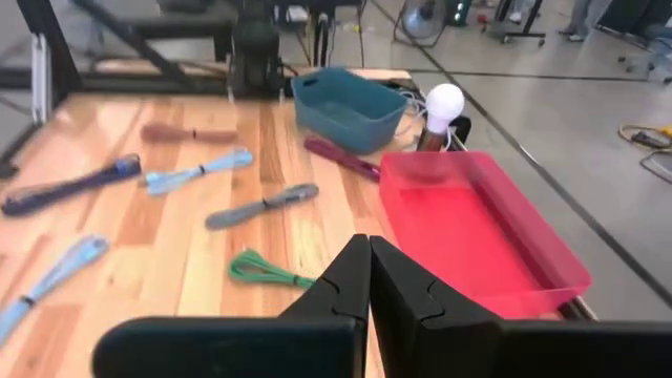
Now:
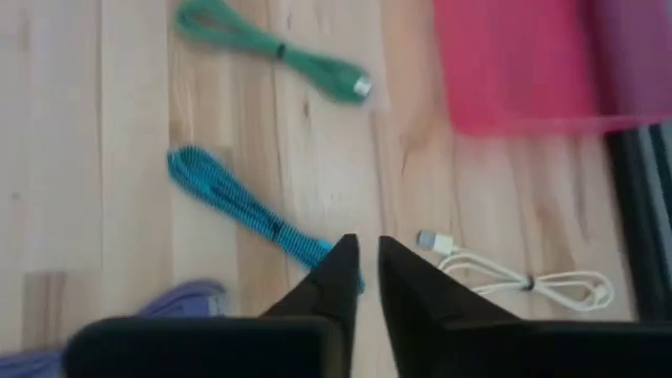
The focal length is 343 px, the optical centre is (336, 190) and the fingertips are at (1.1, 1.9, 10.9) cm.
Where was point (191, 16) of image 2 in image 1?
[239, 267]
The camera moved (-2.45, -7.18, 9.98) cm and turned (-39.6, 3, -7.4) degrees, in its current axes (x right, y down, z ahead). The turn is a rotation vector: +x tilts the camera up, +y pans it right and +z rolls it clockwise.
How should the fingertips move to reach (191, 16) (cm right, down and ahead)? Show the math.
Match in image 1: (239, 267)
Lens distortion: small, but there's too little parallax to triangulate reliably
Depth by eye ≈ 25.3 cm
Right of the camera ≈ -10.8 cm
Down from the camera ≈ -13.0 cm
From the fingertips = (right, down, depth) − fingertips = (-10.8, -13.0, 25.3) − (1.1, 1.9, 10.9) = (-11.9, -14.9, 14.4) cm
Between the fingers? no
